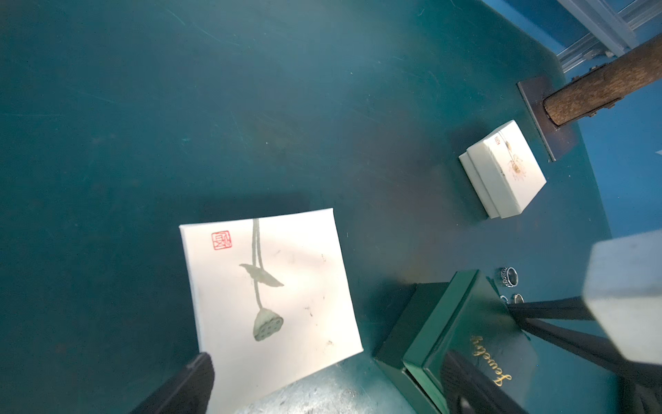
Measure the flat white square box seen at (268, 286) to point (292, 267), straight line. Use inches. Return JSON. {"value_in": 0.6}
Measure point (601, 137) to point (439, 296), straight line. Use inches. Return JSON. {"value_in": 22.7}
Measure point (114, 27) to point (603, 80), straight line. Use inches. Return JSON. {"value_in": 23.3}
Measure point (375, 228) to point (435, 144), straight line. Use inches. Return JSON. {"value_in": 5.3}
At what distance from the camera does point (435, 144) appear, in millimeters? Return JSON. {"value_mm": 266}
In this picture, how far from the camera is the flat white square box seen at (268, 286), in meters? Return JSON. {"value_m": 0.124}
